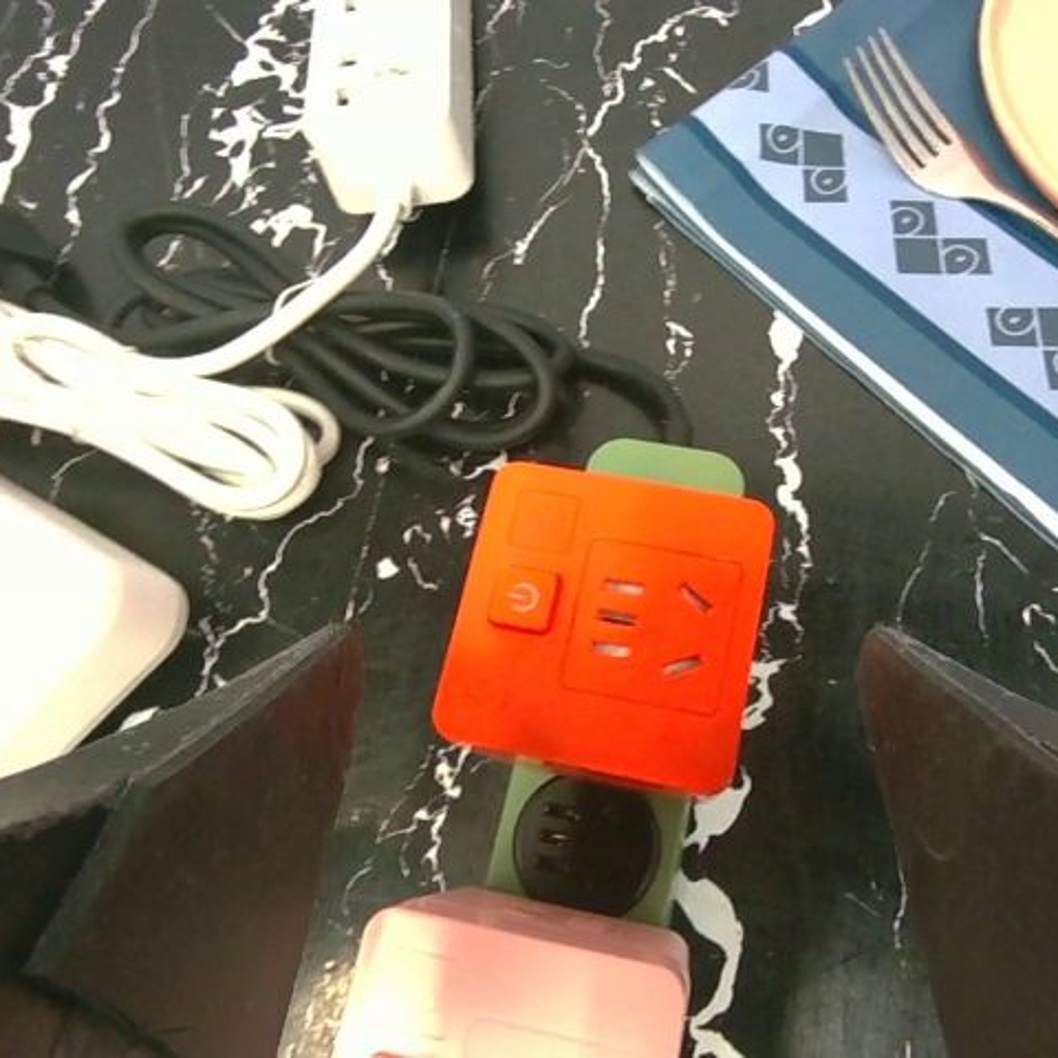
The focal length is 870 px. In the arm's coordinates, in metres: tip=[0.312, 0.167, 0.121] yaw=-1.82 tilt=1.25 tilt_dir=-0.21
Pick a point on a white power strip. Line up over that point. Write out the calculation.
White power strip: at (40, 622)
Going straight down, the gripper lands at: (621, 674)
Offset right in the picture ≈ -0.159 m
Offset up in the picture ≈ 0.026 m
Picture right, in the arm's axes = (cos(yaw), sin(yaw)) = (cos(-1.82), sin(-1.82)) = (-0.247, -0.969)
Picture up, in the arm's axes = (-sin(yaw), cos(yaw)) = (0.969, -0.247)
Move = offset right × picture right + offset up × picture up = -0.159 × (-0.247, -0.969) + 0.026 × (0.969, -0.247) = (0.064, 0.148) m
Target = tip + move = (0.312, 0.167) + (0.064, 0.148) = (0.376, 0.315) m
Distance to move = √(0.064² + 0.148²) = 0.161 m
Already lined up (within 0.02 m)? 0.161 ≥ 0.02, so no
